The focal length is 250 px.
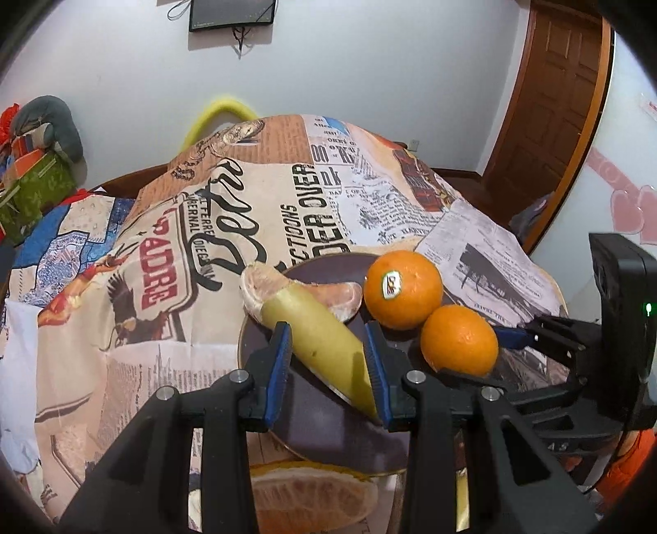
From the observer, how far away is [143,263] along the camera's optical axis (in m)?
0.210

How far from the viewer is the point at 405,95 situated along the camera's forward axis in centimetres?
129.5

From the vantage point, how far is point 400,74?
1.176 m

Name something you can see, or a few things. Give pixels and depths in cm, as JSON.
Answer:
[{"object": "sticker", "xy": [391, 285], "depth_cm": 18.2}, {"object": "dark round plate", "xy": [312, 415], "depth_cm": 14.6}, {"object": "pomelo segment", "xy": [333, 298], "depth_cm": 20.3}]

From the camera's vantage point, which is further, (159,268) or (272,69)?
(272,69)

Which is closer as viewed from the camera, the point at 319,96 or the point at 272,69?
the point at 272,69

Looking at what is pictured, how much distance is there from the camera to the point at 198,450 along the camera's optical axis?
0.114m

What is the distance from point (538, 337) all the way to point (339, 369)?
158 mm

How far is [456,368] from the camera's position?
14.2cm

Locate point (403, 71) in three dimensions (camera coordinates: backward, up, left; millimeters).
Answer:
(-1159, 1181, -453)

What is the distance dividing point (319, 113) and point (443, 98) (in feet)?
3.030

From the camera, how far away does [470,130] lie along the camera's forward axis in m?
1.636

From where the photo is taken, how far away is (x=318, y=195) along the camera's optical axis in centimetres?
37.6

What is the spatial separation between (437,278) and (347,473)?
0.154 meters

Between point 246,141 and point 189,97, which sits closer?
point 246,141

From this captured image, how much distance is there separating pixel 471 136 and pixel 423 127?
1.833 feet

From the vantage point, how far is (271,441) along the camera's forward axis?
0.132m

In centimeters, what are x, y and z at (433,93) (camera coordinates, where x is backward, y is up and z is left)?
(-132.2, 116.1, -70.6)
